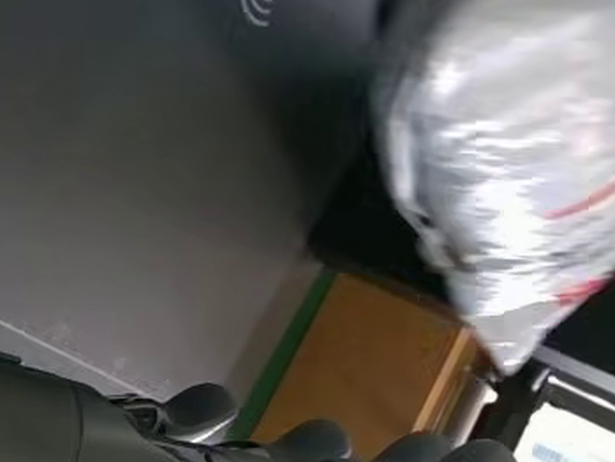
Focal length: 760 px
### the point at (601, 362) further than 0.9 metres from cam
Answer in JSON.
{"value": false}

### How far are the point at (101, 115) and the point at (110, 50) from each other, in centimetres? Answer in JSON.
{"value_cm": 2.7}

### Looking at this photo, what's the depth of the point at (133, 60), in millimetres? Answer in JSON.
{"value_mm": 321}

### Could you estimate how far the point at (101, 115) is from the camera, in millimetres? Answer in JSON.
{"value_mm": 316}

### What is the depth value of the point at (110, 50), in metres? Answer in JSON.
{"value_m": 0.308}

